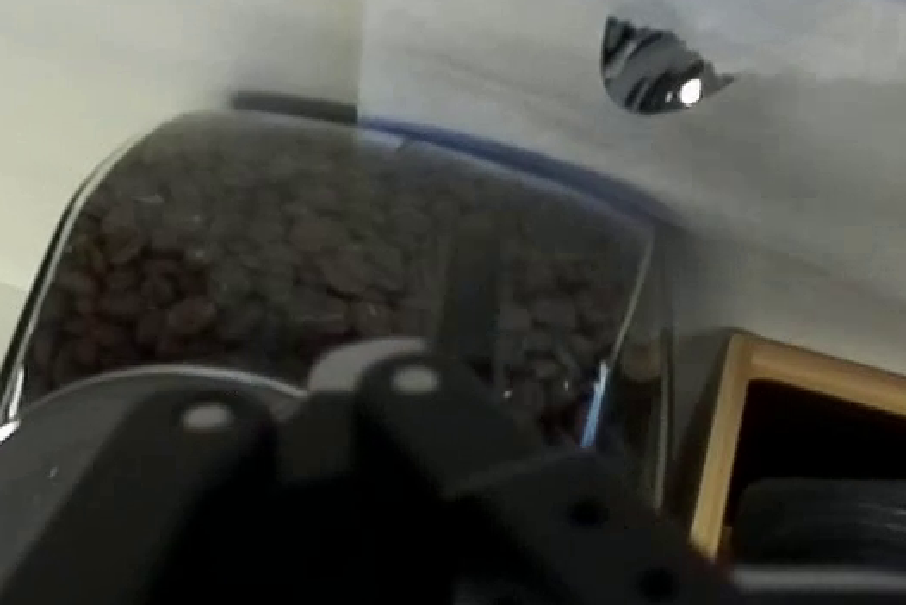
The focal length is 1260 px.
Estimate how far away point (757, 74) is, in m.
0.286
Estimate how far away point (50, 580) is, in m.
0.092
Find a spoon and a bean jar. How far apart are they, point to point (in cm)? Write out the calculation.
Spoon: pixel (650, 68), depth ≈ 28.1 cm
Bean jar: pixel (324, 280), depth ≈ 27.4 cm
Offset in the image plane ≈ 8.5 cm
Depth offset = 28.1 - 27.4 = 0.7 cm
Straight-line distance = √(offset in the image plane² + depth offset²) = √(8.5² + 0.7²) = 8.5 cm
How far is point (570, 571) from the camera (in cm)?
8.7
